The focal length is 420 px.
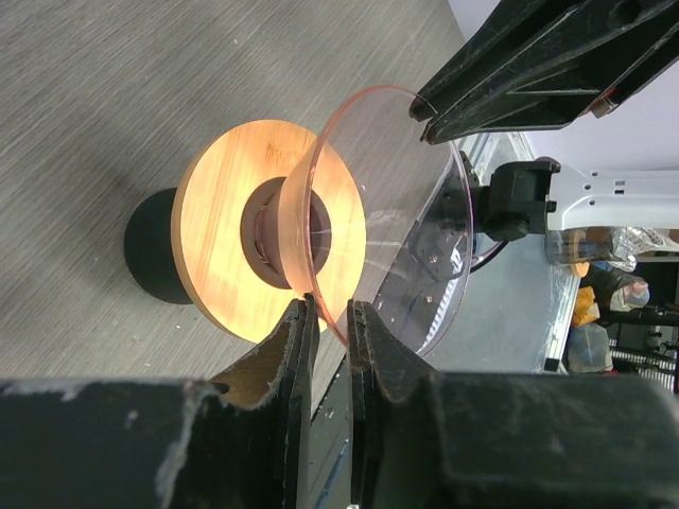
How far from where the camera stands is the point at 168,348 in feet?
1.049

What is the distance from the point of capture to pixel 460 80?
0.173 metres

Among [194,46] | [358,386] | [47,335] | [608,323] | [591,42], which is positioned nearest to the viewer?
[358,386]

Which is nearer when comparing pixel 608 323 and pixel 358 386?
pixel 358 386

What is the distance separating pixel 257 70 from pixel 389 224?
241mm

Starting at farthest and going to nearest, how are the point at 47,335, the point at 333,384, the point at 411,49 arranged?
the point at 411,49
the point at 333,384
the point at 47,335

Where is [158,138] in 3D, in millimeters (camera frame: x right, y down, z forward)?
(-139, -91, 317)

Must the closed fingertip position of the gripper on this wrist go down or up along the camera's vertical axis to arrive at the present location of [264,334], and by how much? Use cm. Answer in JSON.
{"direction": "down", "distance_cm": 2.1}

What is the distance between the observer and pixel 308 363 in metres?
0.097

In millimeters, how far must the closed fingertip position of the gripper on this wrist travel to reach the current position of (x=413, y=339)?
65

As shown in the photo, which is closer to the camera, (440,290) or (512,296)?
(440,290)

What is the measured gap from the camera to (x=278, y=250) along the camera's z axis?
0.649ft

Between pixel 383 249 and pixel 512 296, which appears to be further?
pixel 512 296

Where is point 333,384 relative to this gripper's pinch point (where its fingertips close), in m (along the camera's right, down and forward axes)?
(-0.004, 0.117, 0.290)

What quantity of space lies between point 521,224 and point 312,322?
1.366 ft

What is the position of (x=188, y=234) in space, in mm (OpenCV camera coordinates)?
(-68, -10, 185)

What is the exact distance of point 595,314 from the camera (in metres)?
2.989

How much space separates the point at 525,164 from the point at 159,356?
432mm

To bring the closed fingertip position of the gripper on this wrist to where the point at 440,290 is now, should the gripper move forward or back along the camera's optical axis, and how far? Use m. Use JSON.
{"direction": "forward", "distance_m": 0.063}

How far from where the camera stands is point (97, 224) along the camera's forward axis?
28.7cm

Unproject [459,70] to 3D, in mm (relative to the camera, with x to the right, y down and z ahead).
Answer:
(49, -77, 171)

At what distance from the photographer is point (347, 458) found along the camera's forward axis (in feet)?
1.474

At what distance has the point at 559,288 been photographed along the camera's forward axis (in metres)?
0.907

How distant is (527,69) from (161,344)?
0.295 meters

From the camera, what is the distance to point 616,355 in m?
3.238

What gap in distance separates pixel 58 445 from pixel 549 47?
0.188 meters

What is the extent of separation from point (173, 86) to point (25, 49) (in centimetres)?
9.3
